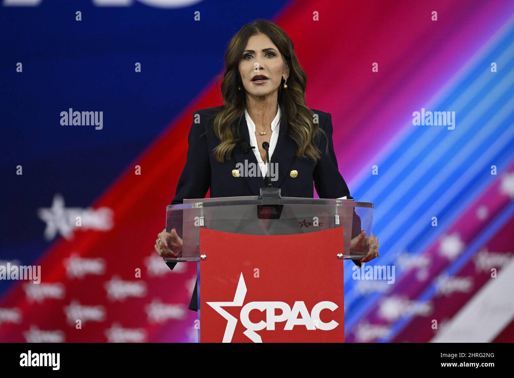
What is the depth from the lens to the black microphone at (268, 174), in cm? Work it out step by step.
Opposite edges: (265, 141), (268, 187)
Real span across the view: about 13.7 cm
Apparent span = sqrt((268 - 265)^2 + (187 - 141)^2) = 46 px
Focal length: about 1250 px
Depth = focal length * real span / apparent span = 1250 * 13.7 / 46 = 372.3 cm
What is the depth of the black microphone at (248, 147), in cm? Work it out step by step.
Opposite edges: (240, 147), (255, 147)
Real span across the view: about 5.2 cm
Apparent span = 255 - 240 = 15 px
Depth = focal length * real span / apparent span = 1250 * 5.2 / 15 = 433.3 cm
